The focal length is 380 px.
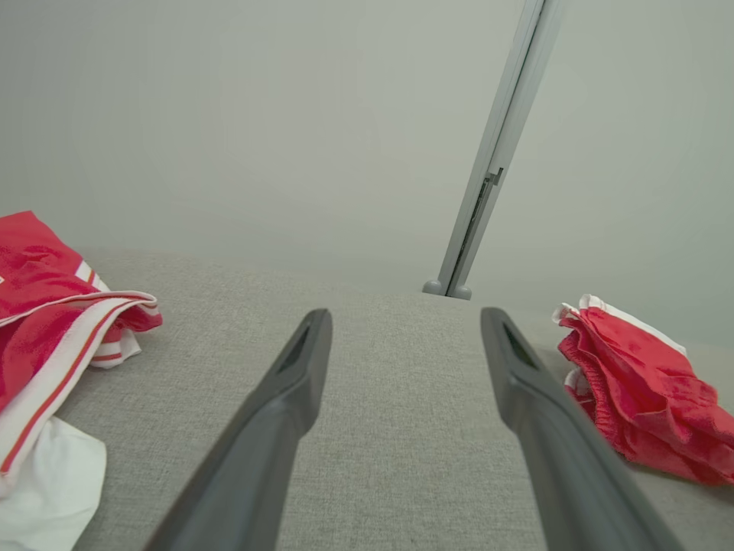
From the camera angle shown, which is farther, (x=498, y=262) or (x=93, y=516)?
(x=498, y=262)

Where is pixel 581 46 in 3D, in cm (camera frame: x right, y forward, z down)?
(37.4, 60.7, -40.3)

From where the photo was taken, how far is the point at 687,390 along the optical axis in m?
0.266

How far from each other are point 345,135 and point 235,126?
0.186 m

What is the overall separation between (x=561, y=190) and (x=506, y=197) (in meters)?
0.114

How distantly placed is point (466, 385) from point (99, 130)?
2.369 feet

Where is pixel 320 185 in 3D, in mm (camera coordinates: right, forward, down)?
(-85, 718, -166)

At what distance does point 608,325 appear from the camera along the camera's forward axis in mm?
321

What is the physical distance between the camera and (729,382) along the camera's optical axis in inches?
16.58

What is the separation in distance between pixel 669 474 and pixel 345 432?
0.242m

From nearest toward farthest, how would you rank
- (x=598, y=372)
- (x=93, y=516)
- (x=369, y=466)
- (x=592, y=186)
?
1. (x=93, y=516)
2. (x=369, y=466)
3. (x=598, y=372)
4. (x=592, y=186)

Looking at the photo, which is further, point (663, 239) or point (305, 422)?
point (663, 239)

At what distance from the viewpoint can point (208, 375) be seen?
0.898 feet

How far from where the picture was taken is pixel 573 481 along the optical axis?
0.187 feet

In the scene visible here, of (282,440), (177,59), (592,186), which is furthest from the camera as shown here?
(592,186)

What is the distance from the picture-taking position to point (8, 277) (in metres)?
0.299

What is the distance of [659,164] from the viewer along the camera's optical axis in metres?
0.692

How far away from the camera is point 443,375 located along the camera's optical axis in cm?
31.3

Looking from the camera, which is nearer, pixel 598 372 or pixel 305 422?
pixel 305 422

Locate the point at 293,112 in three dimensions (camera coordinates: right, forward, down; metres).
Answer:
(-0.124, 0.660, -0.278)

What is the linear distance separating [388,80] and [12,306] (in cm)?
57.9

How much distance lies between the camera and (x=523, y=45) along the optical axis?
0.611m

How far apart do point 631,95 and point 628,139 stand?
8.2 cm
